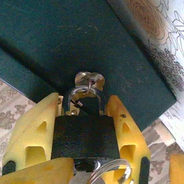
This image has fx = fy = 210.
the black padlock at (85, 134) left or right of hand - Left
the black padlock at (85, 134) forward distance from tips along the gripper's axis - 1.3 centimeters
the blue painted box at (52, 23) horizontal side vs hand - Left
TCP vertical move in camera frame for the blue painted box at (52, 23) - Up
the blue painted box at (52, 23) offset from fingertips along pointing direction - 4.5 centimeters
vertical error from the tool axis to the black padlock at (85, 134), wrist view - 0.7 centimeters up
